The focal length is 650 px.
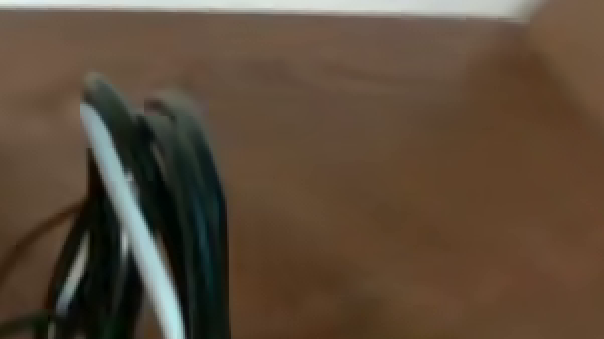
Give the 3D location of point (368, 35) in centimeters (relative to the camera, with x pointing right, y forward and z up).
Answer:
(7.0, 72.8, 14.8)

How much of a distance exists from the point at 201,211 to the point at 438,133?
1.985ft

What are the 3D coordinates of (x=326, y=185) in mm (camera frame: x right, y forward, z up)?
(18, 554, -13)

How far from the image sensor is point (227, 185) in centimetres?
50.1

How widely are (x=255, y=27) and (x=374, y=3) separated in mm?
172

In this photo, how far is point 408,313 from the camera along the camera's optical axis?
1.680 feet

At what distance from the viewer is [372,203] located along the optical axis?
1.861ft

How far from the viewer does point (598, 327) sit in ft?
2.011

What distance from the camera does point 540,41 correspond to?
926 mm

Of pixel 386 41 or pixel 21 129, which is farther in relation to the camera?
pixel 386 41

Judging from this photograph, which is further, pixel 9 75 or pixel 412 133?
pixel 412 133

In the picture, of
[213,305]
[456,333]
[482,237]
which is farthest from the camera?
[482,237]

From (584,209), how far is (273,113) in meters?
0.358

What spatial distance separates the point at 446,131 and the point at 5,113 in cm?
43.3

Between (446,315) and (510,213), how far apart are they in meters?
0.165

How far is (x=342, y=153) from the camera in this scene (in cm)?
58.6

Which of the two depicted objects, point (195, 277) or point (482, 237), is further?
point (482, 237)

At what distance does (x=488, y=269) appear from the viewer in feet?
1.929

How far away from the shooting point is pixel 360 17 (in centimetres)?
74.3

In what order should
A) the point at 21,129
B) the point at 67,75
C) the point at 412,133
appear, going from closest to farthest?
the point at 21,129 → the point at 67,75 → the point at 412,133

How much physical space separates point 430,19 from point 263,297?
0.488 m

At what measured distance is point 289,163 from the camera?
1.798 feet

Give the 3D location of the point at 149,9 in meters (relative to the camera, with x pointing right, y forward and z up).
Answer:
(-0.140, 0.580, 0.147)
